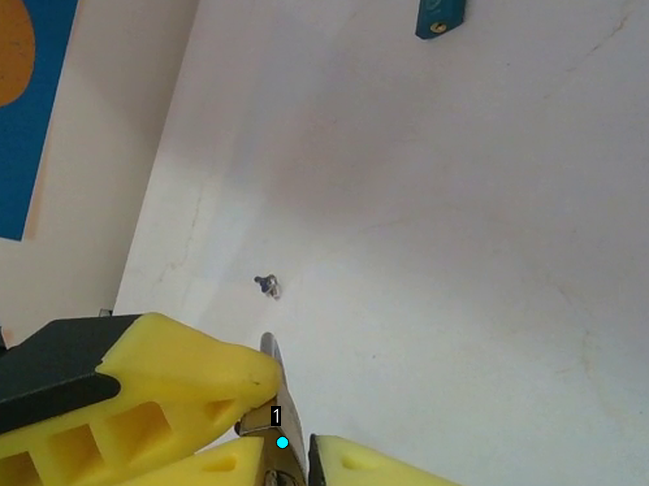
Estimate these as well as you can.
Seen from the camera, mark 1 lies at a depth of 101 mm.
